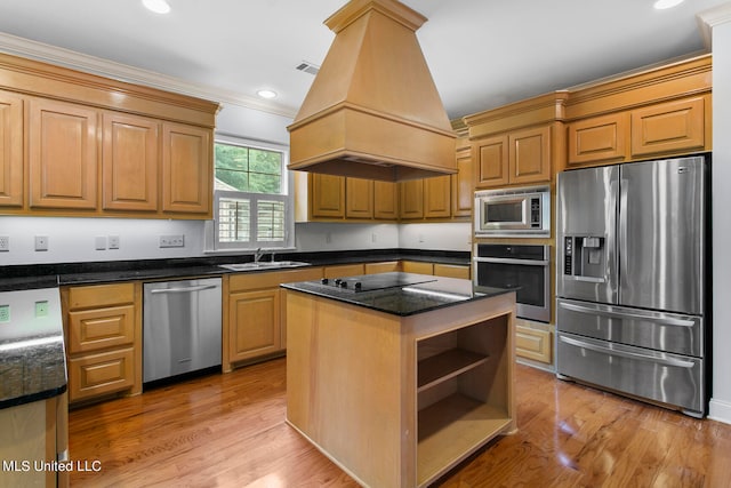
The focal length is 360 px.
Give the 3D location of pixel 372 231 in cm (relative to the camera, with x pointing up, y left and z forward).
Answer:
(18, -11, 532)

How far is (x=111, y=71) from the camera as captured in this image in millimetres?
3174

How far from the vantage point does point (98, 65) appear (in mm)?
3105

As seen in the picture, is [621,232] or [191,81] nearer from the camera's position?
[621,232]

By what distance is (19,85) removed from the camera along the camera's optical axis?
2539 mm

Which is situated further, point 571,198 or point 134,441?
point 571,198

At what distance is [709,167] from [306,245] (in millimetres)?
3753

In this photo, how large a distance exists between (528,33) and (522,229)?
5.25 ft

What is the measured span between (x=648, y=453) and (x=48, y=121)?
4.49 m

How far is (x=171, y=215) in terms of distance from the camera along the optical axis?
3215 mm

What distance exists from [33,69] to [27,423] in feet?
9.35

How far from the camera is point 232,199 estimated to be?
3947mm

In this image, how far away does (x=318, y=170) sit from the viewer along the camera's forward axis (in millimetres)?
2398

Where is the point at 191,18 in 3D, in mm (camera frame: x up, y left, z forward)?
(1548, 1198, 2508)

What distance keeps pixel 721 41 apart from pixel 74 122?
4.57m

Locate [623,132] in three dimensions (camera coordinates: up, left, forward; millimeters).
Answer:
(886, -2038, 2885)

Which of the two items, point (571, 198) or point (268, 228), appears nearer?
point (571, 198)

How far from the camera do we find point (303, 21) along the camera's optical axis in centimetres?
254

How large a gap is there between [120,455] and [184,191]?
2.07m

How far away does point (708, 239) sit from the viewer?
2.48 metres

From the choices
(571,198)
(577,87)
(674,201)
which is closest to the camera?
(674,201)

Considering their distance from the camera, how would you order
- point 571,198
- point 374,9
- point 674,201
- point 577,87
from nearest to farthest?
point 374,9 → point 674,201 → point 571,198 → point 577,87

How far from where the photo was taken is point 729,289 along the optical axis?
238 centimetres
